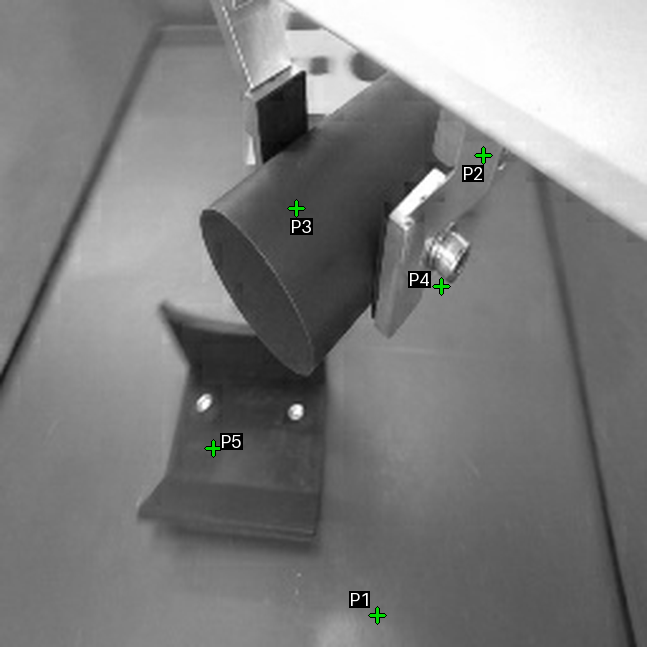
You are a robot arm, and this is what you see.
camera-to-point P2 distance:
9.4 centimetres
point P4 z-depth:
36.9 centimetres
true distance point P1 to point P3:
23.3 centimetres
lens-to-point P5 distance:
30.9 centimetres
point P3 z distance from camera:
11.5 centimetres
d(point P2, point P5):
26.8 centimetres
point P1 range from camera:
26.4 centimetres
